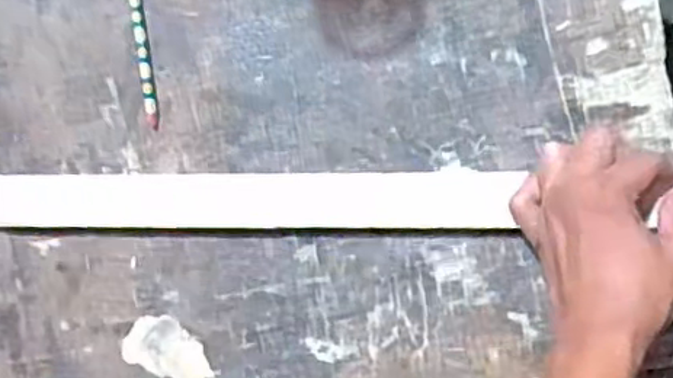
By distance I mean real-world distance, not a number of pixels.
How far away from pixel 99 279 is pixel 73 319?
0.117ft

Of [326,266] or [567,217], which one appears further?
[326,266]

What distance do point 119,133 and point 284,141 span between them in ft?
0.374

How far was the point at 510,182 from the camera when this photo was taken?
1.756ft

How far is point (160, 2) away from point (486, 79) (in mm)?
222

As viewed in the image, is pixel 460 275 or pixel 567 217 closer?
pixel 567 217

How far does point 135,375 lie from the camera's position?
0.573 metres

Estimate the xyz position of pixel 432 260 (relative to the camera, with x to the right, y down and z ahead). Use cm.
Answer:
(6.3, 4.8, 55.0)

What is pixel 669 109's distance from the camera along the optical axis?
52.6 cm

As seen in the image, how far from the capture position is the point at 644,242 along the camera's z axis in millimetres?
466

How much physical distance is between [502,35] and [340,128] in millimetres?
119

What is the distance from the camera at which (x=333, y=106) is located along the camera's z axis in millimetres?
551

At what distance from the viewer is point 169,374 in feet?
1.865

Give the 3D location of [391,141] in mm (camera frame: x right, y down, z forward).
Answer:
(36, -31, 549)

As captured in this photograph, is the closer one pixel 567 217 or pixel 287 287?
pixel 567 217

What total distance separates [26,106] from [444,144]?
0.939ft

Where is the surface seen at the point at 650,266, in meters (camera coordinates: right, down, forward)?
(0.172, 0.043, 0.461)

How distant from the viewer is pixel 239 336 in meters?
0.568

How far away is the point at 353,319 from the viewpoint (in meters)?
0.557

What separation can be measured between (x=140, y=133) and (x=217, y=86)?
6.2cm

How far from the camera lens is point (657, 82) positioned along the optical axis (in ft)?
1.730
